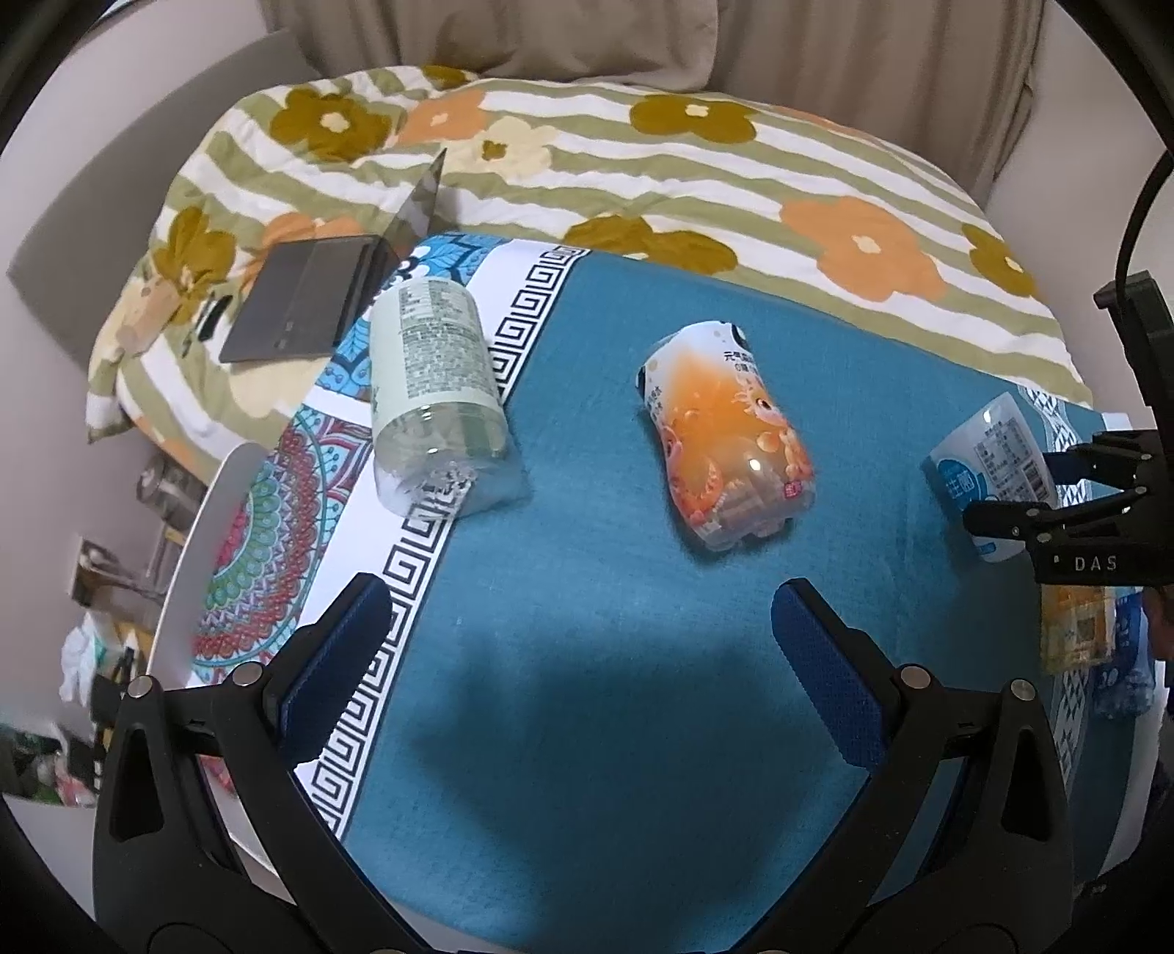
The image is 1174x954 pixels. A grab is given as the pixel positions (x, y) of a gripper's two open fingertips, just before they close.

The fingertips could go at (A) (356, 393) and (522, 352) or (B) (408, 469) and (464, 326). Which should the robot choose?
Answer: A

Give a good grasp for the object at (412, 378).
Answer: [[365, 402], [515, 361]]

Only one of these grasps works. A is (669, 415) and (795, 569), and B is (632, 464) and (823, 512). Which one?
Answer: B

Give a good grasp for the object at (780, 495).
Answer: [[619, 461], [793, 414]]

